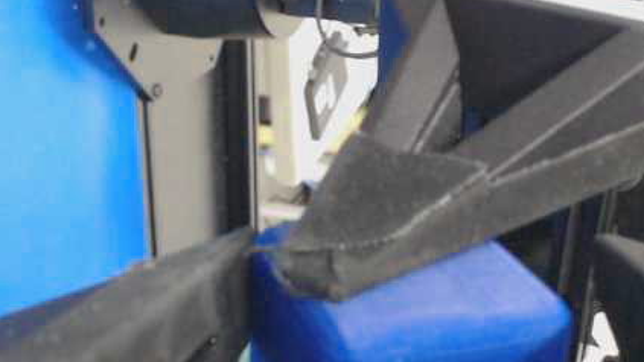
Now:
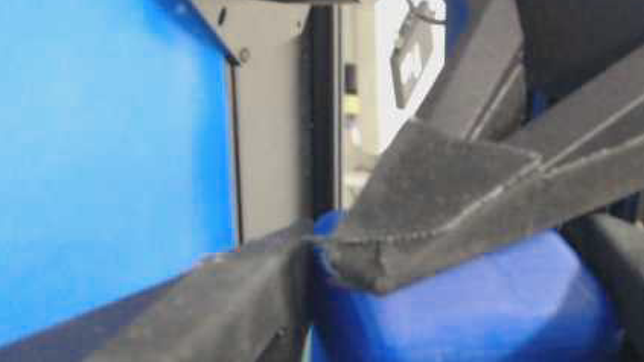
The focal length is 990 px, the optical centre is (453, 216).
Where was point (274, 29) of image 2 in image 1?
[187, 64]
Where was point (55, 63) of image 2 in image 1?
out of view
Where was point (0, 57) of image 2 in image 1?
out of view
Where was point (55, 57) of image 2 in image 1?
out of view
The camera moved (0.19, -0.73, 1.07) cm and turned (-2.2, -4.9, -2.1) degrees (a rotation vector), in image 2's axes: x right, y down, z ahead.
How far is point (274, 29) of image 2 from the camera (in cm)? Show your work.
Same point in image 1: (187, 64)
Lens distortion: small
Without the rotation = (187, 64) rotated by (2.2, 4.9, 2.1) degrees = (281, 20)
Shift in y = 20 - 29 = -9 px, too small to triangulate
Estimated depth ≈ 56.9 cm
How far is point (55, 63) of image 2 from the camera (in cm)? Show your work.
Same point in image 1: out of view, so can't triangulate
Estimated depth ≈ 47.5 cm
